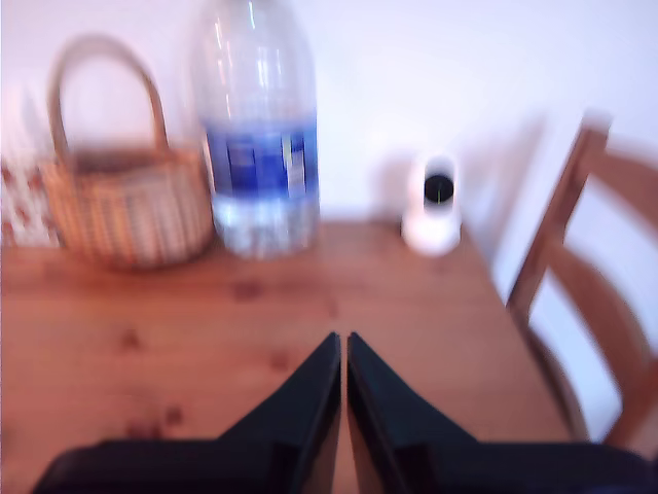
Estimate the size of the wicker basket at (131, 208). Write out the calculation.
Real size ~ 33.9 cm
Edge pixels: (88, 36), (148, 267)
Apparent size = sqrt((148 - 88)**2 + (267 - 36)**2) = 239 px
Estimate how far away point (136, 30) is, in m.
0.647
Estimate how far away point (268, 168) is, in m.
0.590
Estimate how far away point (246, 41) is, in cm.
55.5
